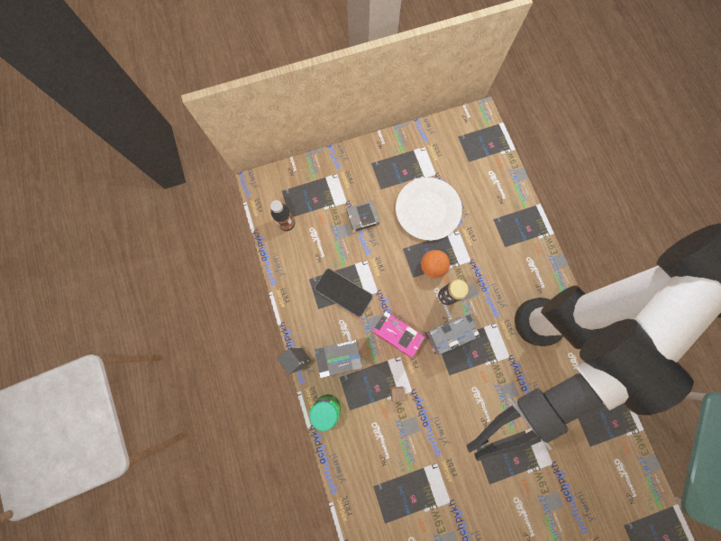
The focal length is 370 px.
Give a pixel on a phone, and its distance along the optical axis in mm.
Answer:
(343,292), 1052 mm

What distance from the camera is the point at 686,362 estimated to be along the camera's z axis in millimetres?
1782

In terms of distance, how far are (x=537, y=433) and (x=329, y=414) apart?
461 mm

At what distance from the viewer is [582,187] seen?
196.4 cm

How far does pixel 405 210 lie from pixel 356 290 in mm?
281

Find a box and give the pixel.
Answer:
(398, 334)

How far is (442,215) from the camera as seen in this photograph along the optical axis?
1.103m

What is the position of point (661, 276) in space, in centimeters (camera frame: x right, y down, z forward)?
(51.0, 1.0, 62.7)

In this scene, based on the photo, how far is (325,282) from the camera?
41.65 inches

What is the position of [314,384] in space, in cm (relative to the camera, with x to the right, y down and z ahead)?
(-12.7, 31.1, 100.9)

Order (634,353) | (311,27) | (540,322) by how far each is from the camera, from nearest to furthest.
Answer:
(634,353)
(540,322)
(311,27)

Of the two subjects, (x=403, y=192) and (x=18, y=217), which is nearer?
(x=403, y=192)

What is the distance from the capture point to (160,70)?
2107 millimetres

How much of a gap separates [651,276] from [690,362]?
1627mm

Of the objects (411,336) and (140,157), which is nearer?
(411,336)

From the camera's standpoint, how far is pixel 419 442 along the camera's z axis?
0.980 m

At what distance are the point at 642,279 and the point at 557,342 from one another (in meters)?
0.384

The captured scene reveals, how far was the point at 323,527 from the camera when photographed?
1.637 m

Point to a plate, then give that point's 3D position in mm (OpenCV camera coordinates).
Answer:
(428, 208), at (204, -185, 1108)

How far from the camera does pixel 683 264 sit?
0.563 m
